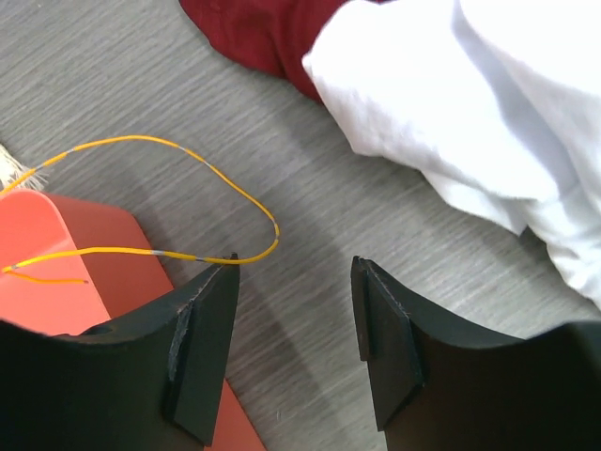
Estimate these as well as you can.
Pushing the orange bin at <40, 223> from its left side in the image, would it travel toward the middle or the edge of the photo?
the middle
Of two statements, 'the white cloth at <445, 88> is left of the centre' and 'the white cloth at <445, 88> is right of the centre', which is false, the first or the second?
the first
